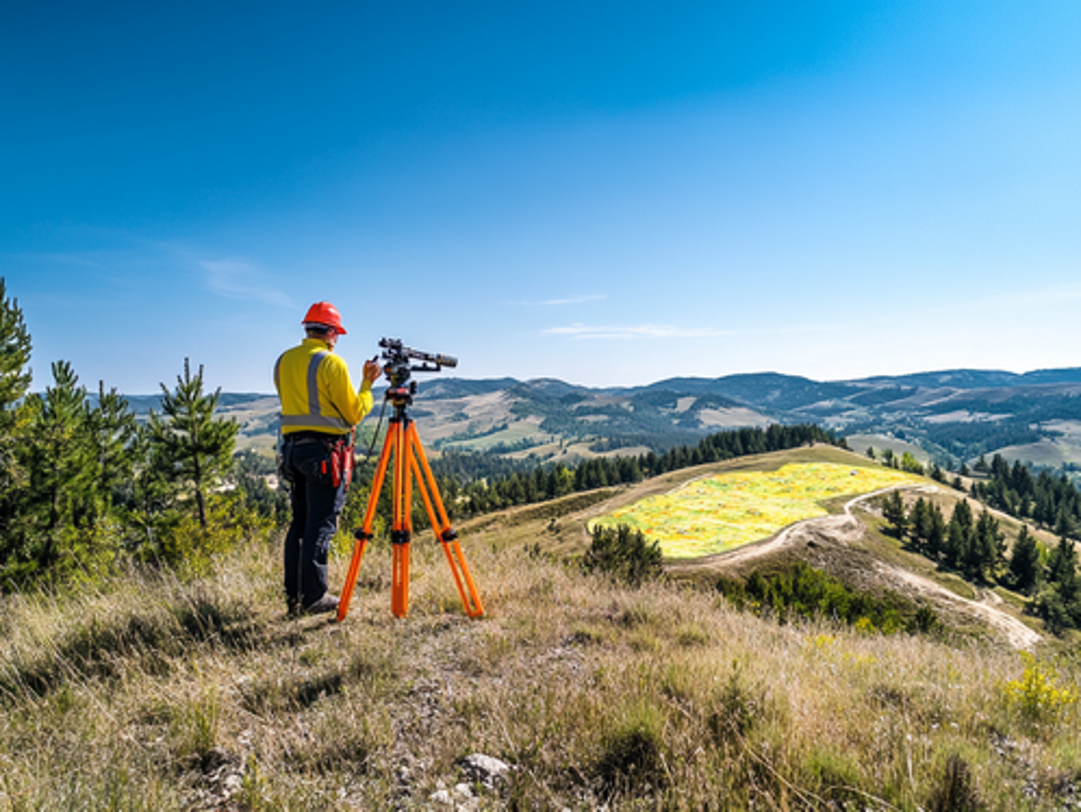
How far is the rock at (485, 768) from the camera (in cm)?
314.5
